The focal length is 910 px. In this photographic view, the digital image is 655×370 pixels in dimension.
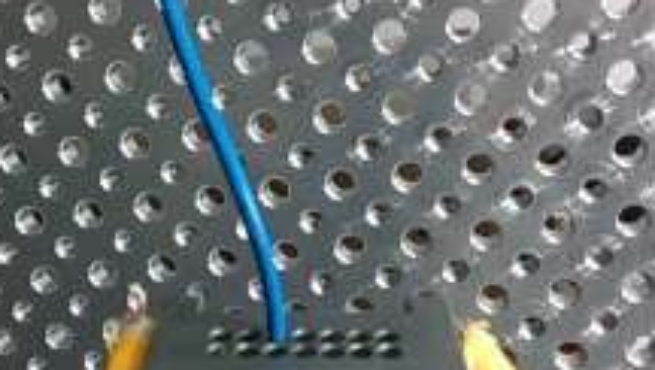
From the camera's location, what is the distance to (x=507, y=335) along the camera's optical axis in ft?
0.90

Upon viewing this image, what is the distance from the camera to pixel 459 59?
0.26 meters

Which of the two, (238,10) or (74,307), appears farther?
(74,307)

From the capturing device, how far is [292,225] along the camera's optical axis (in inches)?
10.78

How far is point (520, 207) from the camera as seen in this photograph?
26.4 cm

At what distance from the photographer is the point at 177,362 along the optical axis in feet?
0.37

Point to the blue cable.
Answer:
(201, 95)

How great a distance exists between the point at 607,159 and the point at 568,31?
3.7cm

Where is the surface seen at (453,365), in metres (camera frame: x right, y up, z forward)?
(0.015, -0.022, 0.112)

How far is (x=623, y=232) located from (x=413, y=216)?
2.30 inches

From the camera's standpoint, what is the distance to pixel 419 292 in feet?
0.90

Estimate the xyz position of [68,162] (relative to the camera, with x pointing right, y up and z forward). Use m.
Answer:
(-0.080, 0.007, 0.279)

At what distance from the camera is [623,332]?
0.27 metres

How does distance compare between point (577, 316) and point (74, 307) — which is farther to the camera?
point (74, 307)

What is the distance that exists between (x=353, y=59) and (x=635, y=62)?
7.5 centimetres

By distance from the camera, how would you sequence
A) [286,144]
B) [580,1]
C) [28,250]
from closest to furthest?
[580,1] < [286,144] < [28,250]

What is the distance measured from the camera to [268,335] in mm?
118

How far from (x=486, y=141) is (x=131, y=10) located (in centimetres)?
10.8
